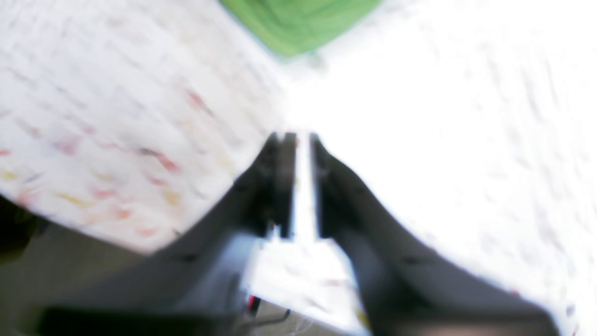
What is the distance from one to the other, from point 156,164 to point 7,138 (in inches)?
5.29

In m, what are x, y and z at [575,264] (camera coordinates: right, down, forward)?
(0.236, 0.082, 0.213)

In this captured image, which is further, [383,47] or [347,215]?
[383,47]

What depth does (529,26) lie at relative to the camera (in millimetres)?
200

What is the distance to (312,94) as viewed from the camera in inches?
8.22

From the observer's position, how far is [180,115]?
21.2 centimetres

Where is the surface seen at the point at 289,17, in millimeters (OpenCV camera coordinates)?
(-7, -120, 203)

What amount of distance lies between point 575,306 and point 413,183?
18.0cm

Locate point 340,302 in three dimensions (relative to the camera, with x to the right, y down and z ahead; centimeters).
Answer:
(3.6, 11.5, 21.9)

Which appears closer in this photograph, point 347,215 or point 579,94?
point 347,215

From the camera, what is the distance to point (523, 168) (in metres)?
0.208

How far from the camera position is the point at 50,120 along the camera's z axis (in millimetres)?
215

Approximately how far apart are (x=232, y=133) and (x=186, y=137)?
40 millimetres

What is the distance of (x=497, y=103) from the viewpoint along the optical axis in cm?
20.5

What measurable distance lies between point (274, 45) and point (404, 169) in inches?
5.75

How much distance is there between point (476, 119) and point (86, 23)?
32.9cm

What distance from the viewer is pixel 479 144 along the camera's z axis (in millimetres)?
208

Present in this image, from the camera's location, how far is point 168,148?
0.215 metres

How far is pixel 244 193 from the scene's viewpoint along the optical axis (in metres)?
0.079

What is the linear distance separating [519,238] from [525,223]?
0.043 feet

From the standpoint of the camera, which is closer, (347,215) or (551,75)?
(347,215)
